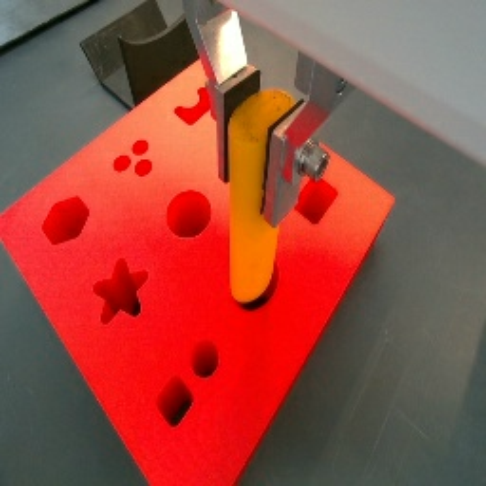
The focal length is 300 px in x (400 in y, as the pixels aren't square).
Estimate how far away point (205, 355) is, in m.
0.198
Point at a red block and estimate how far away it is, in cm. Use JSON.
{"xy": [190, 380], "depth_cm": 17.8}
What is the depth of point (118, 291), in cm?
21.9
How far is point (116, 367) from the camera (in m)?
0.181
